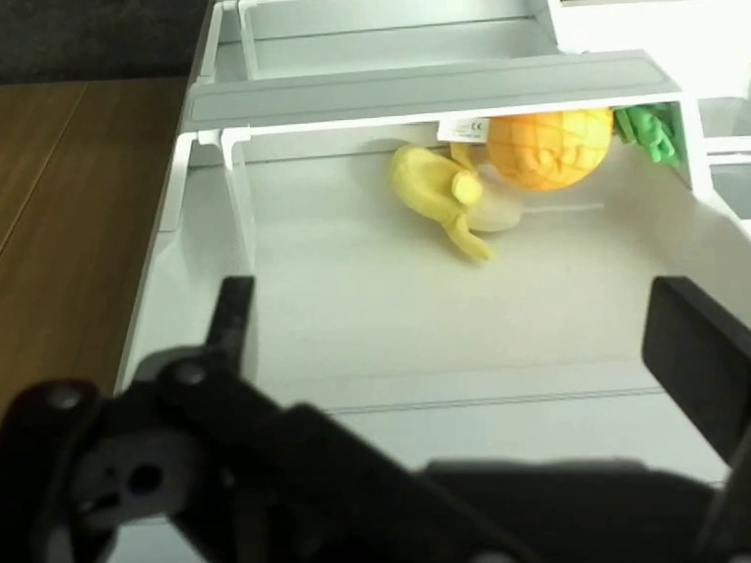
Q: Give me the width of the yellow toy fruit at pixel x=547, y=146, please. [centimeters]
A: Approximately 9.1 centimeters
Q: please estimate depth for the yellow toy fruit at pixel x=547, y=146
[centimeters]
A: Approximately 56.7 centimeters
